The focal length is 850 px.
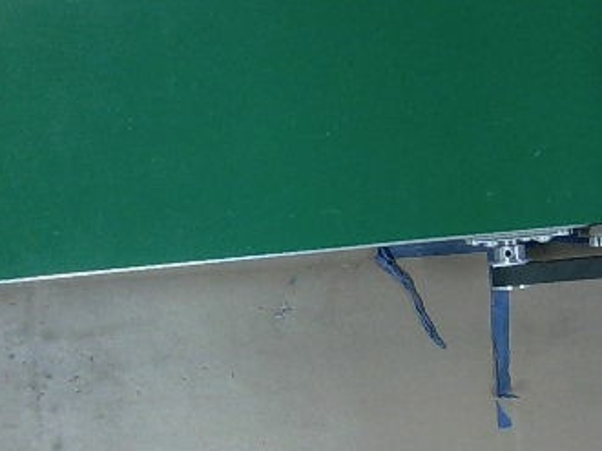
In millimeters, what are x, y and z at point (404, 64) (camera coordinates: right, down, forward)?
(47, -73, 389)

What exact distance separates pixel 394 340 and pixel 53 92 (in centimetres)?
20.8

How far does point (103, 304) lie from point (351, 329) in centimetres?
13.5

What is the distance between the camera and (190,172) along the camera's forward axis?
396 millimetres

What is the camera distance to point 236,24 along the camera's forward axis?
0.40m

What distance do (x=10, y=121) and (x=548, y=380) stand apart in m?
0.30

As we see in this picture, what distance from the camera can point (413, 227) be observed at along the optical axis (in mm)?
383

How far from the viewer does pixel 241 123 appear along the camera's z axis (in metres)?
0.40

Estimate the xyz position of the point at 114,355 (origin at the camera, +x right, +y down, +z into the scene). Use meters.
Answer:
(-0.101, 0.071, 0.471)

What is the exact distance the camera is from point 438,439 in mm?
451

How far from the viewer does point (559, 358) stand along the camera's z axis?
44.6cm

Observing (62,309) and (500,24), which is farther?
(62,309)

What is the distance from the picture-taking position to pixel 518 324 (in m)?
0.45

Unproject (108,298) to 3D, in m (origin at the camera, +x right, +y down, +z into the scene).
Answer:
(-0.103, 0.040, 0.473)

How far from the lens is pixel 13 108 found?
0.41 m

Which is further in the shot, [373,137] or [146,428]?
[146,428]

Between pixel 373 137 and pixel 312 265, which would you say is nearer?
pixel 373 137

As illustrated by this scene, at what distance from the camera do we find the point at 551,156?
37.9 centimetres

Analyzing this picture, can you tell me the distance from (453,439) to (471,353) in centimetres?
4.8

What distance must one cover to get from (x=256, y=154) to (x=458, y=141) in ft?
0.30

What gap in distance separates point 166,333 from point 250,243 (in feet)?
0.34
